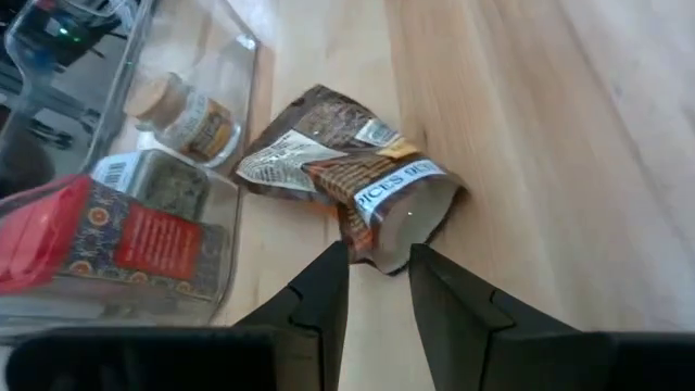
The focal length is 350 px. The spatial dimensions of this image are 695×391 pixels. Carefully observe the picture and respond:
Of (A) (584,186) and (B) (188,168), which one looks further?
(B) (188,168)

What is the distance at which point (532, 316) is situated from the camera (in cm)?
6.2

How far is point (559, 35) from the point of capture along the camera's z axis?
143 mm

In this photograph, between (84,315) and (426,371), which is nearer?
(426,371)

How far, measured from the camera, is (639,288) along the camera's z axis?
100 millimetres

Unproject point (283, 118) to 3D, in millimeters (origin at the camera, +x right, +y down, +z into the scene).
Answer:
(-34, -42, 191)

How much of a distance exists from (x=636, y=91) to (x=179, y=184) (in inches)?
8.90

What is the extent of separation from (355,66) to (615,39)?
122 mm

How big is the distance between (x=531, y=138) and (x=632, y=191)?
37mm

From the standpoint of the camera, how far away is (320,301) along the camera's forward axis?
68 millimetres

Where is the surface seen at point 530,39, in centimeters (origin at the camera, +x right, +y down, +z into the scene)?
(7.8, -6.7, 15.0)

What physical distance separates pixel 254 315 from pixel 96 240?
4.54 inches

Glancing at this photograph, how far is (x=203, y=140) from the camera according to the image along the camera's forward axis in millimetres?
214

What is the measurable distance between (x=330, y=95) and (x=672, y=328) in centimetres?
15.8

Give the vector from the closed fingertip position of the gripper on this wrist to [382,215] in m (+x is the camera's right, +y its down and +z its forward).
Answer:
(0.001, -0.013, 0.005)

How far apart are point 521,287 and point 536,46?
10.0cm

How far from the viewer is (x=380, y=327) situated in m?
0.138

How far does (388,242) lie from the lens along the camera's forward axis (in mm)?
122

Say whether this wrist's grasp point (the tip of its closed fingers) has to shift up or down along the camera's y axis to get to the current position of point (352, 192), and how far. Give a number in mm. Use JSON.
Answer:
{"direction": "up", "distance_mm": 20}

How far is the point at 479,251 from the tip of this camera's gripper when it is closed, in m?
0.042

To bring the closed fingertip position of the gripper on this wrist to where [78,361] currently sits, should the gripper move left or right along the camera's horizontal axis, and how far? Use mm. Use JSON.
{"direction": "left", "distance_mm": 37}

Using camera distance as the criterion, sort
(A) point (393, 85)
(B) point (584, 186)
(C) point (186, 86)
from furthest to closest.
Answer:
(C) point (186, 86), (A) point (393, 85), (B) point (584, 186)

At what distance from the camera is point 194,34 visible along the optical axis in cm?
35.9

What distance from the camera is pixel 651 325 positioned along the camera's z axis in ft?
0.316

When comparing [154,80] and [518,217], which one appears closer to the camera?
[518,217]

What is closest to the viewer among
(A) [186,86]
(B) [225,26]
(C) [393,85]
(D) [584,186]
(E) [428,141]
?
(D) [584,186]

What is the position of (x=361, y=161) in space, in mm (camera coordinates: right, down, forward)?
(5, -14, 133)
